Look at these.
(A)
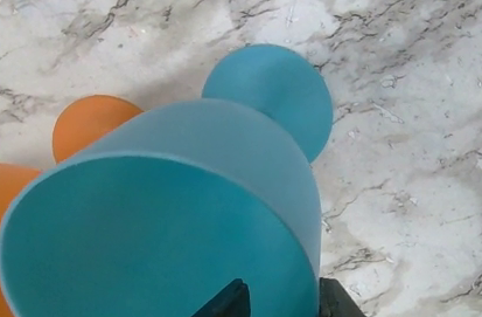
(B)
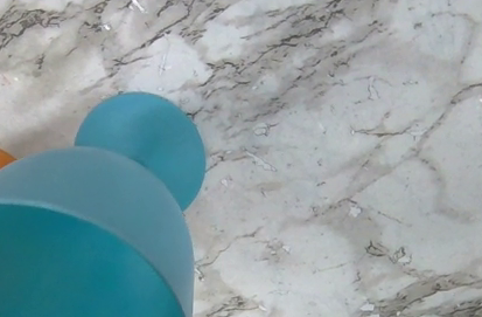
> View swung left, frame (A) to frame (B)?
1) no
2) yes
1)
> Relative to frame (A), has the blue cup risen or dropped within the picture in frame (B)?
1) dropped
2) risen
1)
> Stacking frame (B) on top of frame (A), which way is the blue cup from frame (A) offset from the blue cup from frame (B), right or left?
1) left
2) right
2)
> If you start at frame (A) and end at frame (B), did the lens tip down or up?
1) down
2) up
2)
